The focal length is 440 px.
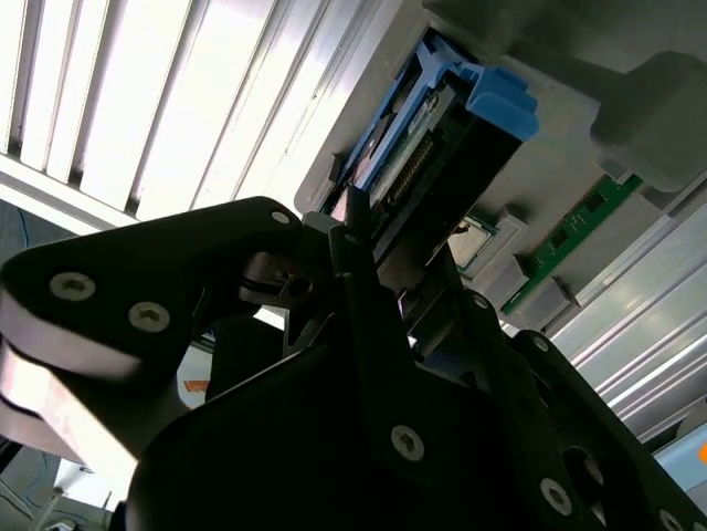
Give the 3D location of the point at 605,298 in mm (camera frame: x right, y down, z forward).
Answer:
(186, 26, 318)

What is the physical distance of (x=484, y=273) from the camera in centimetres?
29.7

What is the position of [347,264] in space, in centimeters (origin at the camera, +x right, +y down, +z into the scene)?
(-0.1, 0.0, 10.1)

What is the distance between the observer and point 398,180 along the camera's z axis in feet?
0.41

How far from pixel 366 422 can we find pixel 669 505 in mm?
65

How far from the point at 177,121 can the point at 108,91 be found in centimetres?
4.3

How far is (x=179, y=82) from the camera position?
257 mm

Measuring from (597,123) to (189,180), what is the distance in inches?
9.60

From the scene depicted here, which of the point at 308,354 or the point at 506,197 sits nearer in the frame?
the point at 308,354

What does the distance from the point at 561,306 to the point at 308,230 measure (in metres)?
0.23

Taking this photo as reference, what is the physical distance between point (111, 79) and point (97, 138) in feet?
0.14

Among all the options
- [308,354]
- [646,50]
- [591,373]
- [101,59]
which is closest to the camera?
[308,354]

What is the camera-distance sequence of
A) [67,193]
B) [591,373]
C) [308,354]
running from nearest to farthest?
[308,354] < [67,193] < [591,373]

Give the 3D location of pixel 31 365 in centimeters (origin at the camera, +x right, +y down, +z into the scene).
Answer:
(-4.9, 1.6, 6.6)

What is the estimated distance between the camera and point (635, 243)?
11.52 inches

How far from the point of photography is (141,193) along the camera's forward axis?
299mm

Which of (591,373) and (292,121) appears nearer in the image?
(292,121)

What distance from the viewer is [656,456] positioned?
0.36 m

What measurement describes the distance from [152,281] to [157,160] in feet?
0.79

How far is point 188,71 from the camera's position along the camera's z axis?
25.3cm

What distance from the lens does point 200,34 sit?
0.794 ft

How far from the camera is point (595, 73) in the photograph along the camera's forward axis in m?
0.14

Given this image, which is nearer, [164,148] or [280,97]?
[280,97]
